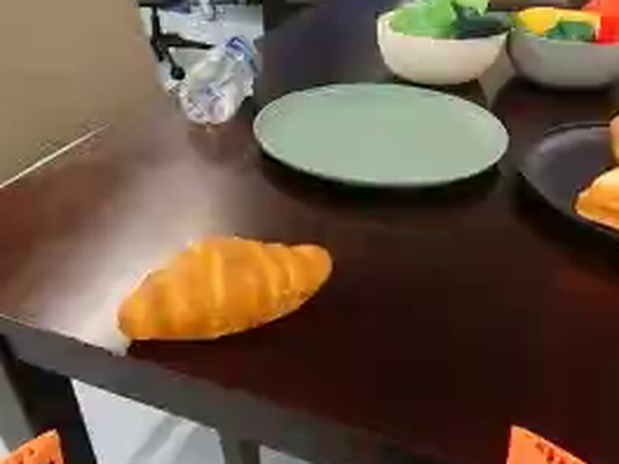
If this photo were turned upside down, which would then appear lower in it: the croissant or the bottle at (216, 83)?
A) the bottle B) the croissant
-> A
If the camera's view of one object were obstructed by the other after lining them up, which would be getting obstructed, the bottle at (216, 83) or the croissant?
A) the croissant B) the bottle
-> B
